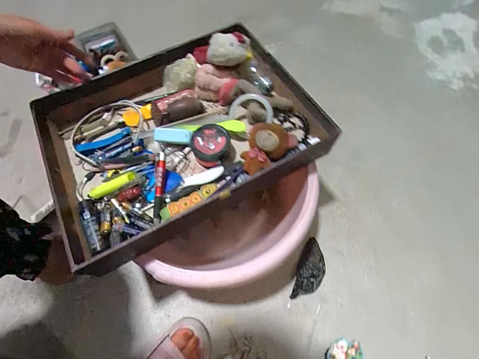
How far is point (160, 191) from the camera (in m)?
0.37
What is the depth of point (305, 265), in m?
0.48
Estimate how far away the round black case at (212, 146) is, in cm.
41.6
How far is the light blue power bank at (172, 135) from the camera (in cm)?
42.5
